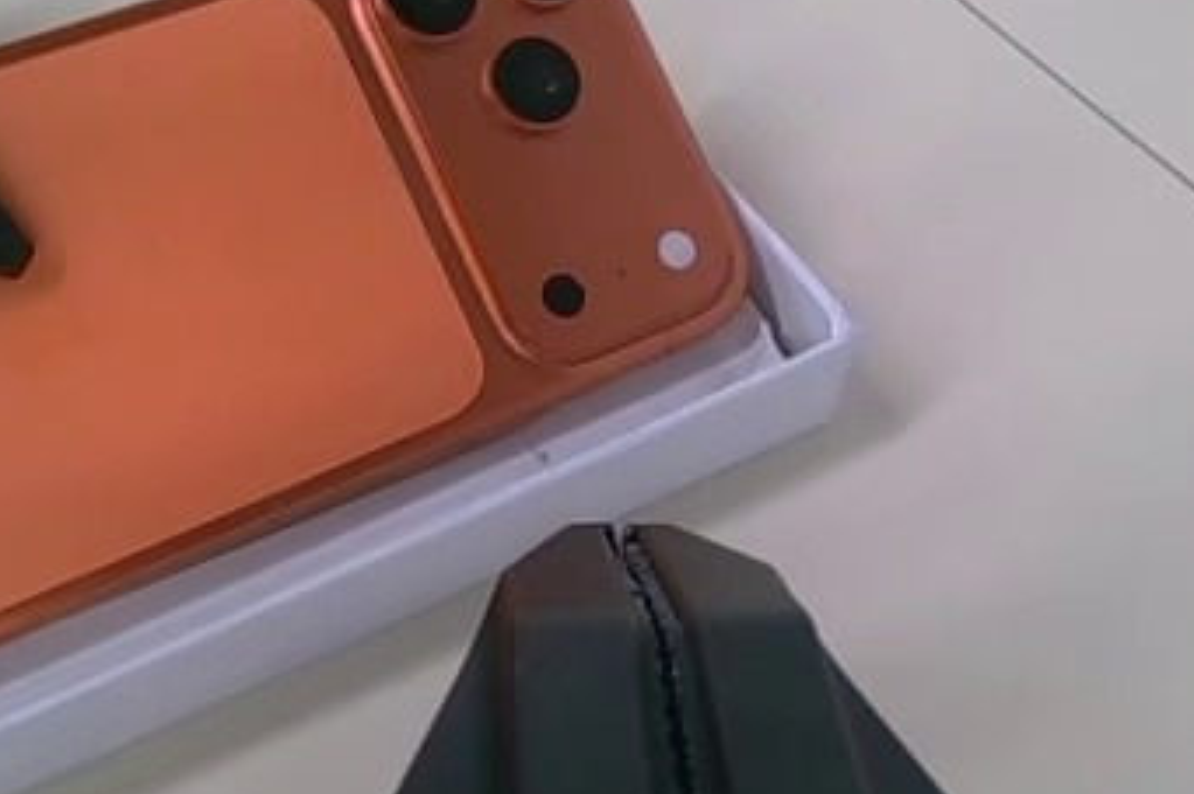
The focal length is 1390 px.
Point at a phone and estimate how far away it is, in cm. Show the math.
Position in the image: (369, 197)
Edge pixels: (31, 39), (240, 539)
Size in pixels = √((240 - 31)² + (539 - 39)²) = 542 px
Actual size ≈ 7.3 cm
Depth = focal length × actual size / size in pixels = 1390 × 7.3 / 542 = 18.7 cm
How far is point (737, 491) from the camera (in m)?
0.218
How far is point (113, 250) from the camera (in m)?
0.181
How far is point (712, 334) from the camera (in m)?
0.214
